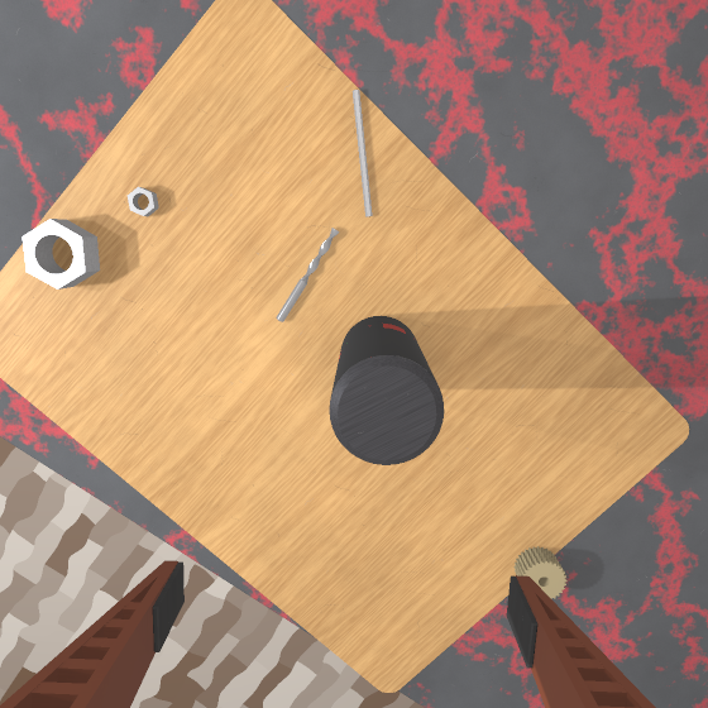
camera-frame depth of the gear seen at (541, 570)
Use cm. 39.5 cm
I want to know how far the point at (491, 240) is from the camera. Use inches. 14.5 in
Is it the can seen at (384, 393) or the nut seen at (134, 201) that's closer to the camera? the can
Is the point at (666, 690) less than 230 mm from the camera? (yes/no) no
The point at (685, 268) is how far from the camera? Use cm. 36.9 cm
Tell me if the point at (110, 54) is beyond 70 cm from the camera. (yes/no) no
